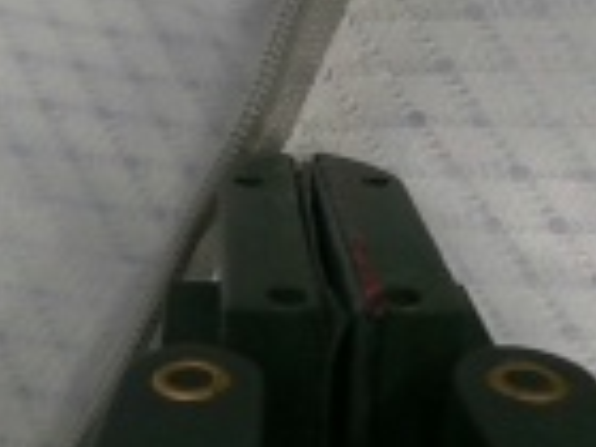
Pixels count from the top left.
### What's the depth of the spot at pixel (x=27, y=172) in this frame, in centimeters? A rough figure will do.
12 cm

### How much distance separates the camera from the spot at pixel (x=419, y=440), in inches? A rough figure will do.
3 in

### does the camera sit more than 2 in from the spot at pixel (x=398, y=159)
Yes

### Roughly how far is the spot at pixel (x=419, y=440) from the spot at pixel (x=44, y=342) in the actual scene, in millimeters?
55 mm

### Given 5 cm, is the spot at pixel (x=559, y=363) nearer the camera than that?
No

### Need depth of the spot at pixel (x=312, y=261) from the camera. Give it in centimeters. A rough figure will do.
8 cm

